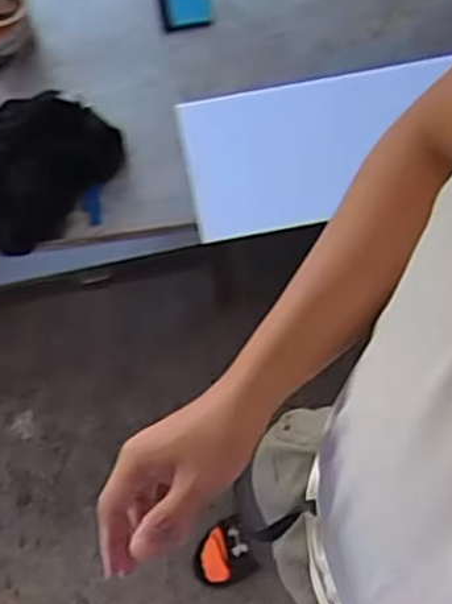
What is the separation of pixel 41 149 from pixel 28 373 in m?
0.812

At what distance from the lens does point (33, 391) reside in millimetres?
1662

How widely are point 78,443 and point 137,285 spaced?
37.6 centimetres

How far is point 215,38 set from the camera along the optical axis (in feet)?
3.570

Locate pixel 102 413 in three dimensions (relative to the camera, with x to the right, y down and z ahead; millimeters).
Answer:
(-262, 235, 1644)

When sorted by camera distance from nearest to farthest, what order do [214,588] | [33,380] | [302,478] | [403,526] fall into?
1. [403,526]
2. [302,478]
3. [214,588]
4. [33,380]

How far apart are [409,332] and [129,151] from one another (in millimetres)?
646

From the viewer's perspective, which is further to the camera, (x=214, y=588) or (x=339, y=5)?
(x=214, y=588)

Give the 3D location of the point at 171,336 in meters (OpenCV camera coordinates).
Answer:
(-0.119, 0.077, 1.722)

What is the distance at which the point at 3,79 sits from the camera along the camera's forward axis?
1043 mm

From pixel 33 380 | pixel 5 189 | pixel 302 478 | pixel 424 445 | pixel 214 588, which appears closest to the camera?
pixel 424 445

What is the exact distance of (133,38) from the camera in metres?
1.070

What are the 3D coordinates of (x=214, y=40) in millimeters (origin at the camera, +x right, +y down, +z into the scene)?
(-17, -351, 1088)

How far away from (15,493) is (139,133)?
87.9cm

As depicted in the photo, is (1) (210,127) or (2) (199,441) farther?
(1) (210,127)

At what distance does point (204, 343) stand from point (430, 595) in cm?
127.8

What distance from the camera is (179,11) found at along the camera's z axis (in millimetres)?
1105

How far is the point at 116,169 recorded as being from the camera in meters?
0.995

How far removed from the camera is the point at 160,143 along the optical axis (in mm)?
1012

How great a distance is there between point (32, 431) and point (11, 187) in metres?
0.793

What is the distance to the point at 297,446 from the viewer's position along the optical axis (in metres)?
0.775

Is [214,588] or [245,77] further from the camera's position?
[214,588]

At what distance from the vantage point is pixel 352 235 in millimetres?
538
